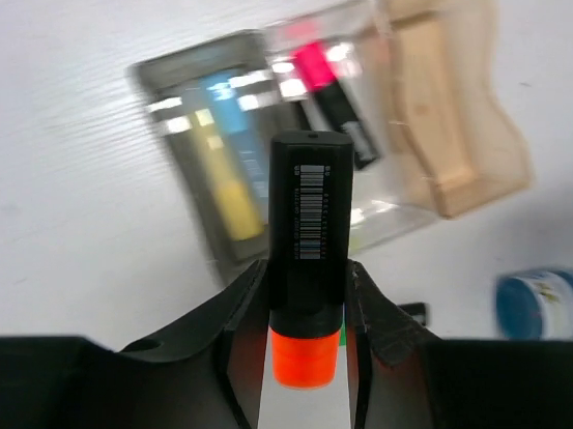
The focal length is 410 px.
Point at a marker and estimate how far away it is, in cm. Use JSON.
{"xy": [311, 163], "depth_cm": 11.5}
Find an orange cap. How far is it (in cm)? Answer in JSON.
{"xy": [304, 361], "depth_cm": 14.5}
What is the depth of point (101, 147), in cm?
29.5
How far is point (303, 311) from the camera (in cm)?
13.7
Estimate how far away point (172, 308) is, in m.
0.324
